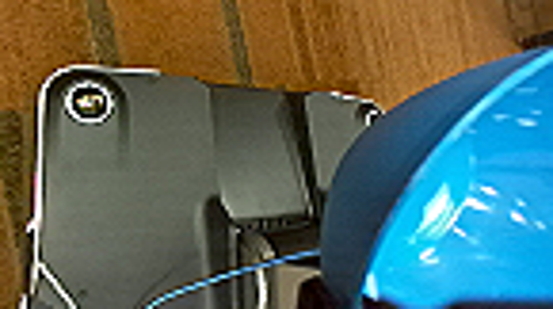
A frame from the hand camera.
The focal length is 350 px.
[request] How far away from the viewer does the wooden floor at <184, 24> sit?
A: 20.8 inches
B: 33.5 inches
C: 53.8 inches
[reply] B
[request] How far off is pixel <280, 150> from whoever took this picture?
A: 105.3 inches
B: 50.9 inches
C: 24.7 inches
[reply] C
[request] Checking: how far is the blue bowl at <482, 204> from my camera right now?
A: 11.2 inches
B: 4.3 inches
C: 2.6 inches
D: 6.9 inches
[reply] D
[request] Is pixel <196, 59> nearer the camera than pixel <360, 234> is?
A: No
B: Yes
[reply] A
